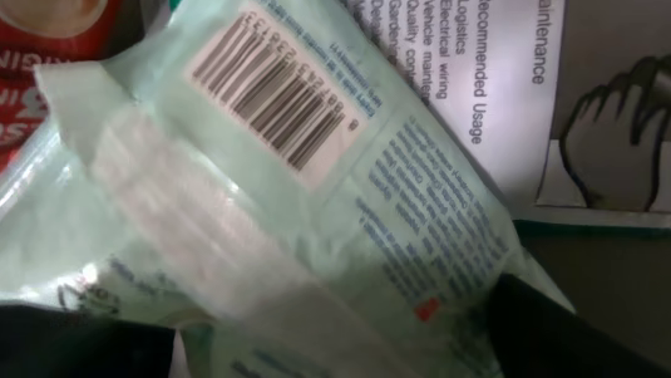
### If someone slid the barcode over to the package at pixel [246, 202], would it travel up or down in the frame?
down

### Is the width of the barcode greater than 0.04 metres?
No.

